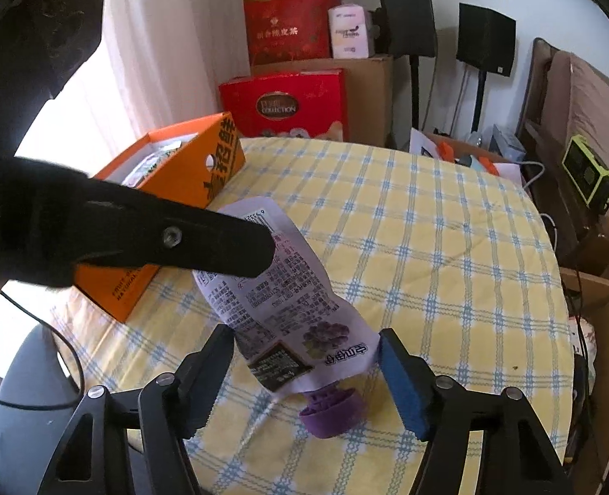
### Measure the surface at (x=178, y=336) to the purple cap at (x=332, y=410), straight line.
128 mm.

### camera to the purple cap at (x=332, y=410) distance pls
103 mm.

### At what distance from the camera does the surface at (x=382, y=143) appear?
670 mm.

### How far is the surface at (x=376, y=218) from me, looking through this camera?
233 mm.

